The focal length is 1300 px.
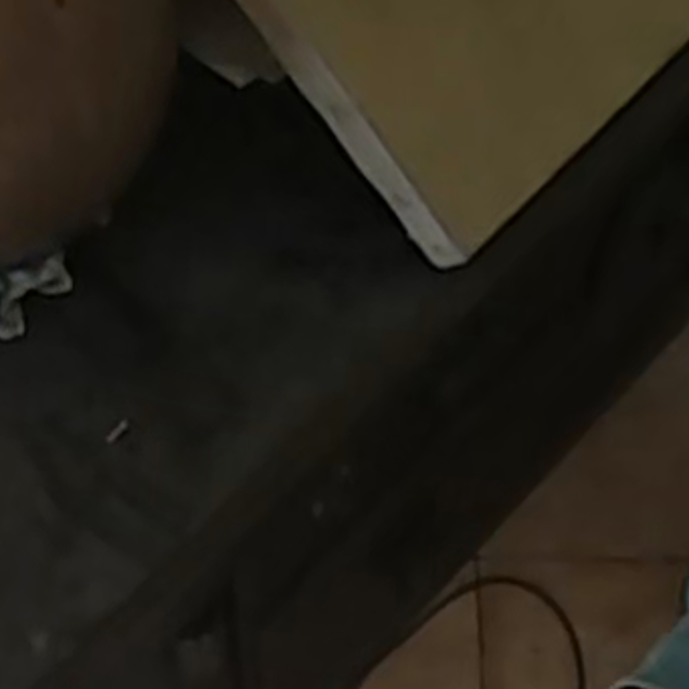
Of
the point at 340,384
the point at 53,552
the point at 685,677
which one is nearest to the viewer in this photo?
the point at 685,677

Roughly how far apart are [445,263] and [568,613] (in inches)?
35.10

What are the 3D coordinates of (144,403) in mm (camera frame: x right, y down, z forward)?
(-104, 30, 676)

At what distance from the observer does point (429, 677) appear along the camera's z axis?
144.4 cm

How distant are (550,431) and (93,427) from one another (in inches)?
34.74

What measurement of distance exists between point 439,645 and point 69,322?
89.1 centimetres

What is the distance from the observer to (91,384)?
0.68 metres

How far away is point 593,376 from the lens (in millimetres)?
1480

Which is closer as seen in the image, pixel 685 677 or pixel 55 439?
pixel 685 677

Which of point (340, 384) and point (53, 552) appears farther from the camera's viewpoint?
point (340, 384)

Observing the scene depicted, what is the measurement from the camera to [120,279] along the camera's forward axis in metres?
0.71

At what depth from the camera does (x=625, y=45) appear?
81.6 cm

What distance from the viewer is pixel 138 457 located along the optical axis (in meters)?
0.66

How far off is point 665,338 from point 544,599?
34.0 centimetres

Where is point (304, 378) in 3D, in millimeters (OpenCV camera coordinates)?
(-22, 19, 703)

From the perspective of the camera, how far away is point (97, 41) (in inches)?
25.97

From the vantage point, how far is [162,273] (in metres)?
0.71

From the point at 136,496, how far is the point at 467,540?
2.832 feet

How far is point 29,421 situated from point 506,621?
3.102 ft

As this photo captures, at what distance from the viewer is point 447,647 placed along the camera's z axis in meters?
1.47

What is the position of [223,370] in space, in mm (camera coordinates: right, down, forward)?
(-65, 14, 698)

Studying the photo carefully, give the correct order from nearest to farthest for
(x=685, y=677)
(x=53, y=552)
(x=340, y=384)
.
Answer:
1. (x=685, y=677)
2. (x=53, y=552)
3. (x=340, y=384)
